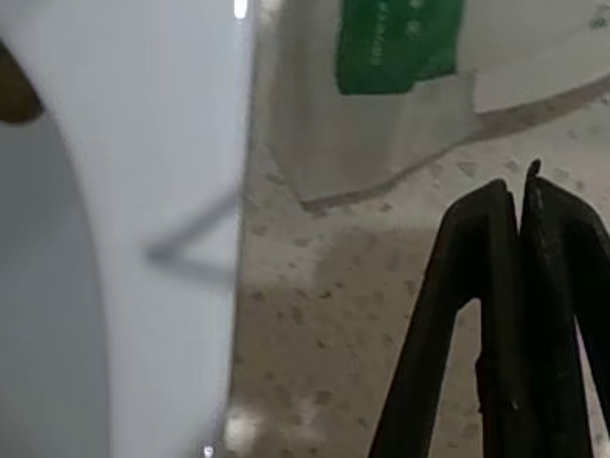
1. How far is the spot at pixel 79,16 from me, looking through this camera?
19.1 inches.
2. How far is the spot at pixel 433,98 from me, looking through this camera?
7.1 inches.
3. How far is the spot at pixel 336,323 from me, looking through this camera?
9.1 inches.
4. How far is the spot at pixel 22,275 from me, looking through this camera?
38.2 inches.
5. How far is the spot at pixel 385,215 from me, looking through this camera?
8.7 inches.
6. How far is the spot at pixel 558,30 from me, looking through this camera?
6.7 inches.
